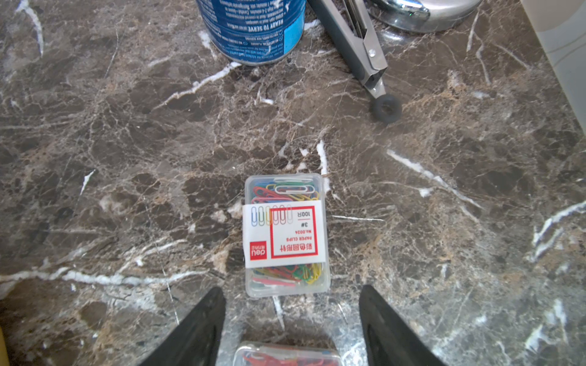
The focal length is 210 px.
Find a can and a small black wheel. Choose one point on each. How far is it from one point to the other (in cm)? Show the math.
Can: at (255, 29), depth ≈ 13.9 cm
Small black wheel: at (387, 109), depth ≈ 16.5 cm
Gap across the image ≈ 11.0 cm
Depth gap = 16.5 − 13.9 = 2.6 cm
Distance = √(gap across the image² + depth gap²) = √(11.0² + 2.6²) = 11.3 cm
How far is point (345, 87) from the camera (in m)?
0.173
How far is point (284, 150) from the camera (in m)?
0.161
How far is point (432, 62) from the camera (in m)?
0.182
